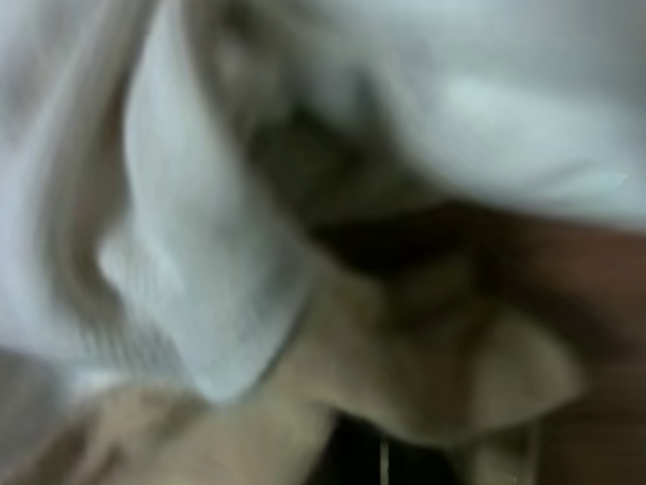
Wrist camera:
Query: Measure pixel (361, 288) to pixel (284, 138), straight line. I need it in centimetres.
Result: Looks like 2.5 cm.
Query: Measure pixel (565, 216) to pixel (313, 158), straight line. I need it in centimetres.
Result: Looks like 3.8 cm.
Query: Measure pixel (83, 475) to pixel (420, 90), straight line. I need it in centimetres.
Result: Looks like 8.4 cm.
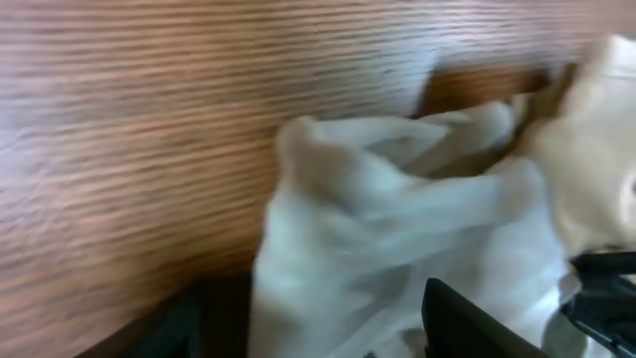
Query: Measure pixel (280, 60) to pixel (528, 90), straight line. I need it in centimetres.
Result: Looks like 11.6 cm.
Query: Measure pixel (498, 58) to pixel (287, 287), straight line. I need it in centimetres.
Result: Looks like 12.2 cm.
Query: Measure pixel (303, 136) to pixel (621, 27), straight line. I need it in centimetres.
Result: Looks like 18.4 cm.
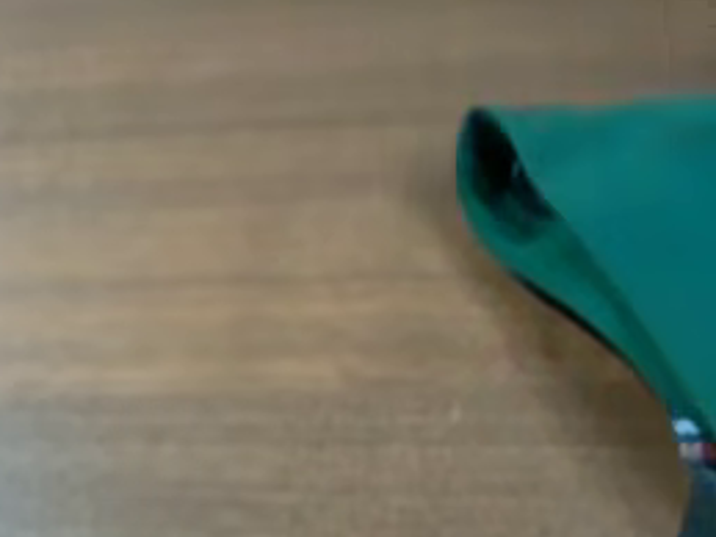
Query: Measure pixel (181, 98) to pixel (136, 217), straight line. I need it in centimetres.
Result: Looks like 9.0 cm.
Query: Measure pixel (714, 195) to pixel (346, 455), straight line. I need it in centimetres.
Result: Looks like 14.2 cm.
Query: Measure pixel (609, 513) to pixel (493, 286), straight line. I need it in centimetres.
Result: Looks like 9.4 cm.
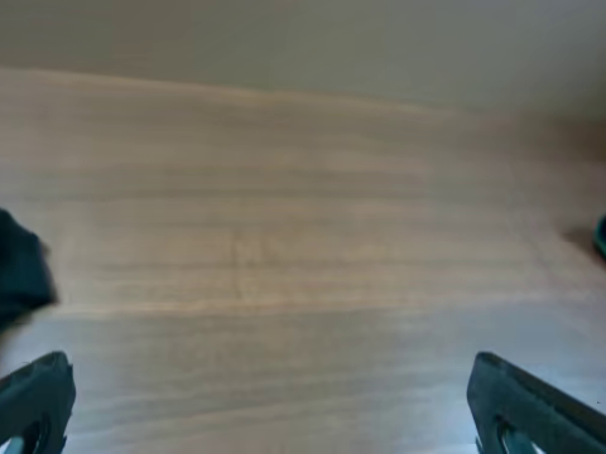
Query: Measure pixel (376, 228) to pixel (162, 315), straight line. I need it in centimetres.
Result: Looks like 25.5 cm.
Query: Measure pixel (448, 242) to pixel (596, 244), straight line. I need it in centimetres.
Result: Looks like 22.3 cm.
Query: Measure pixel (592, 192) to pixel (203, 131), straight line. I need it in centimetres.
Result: Looks like 57.9 cm.
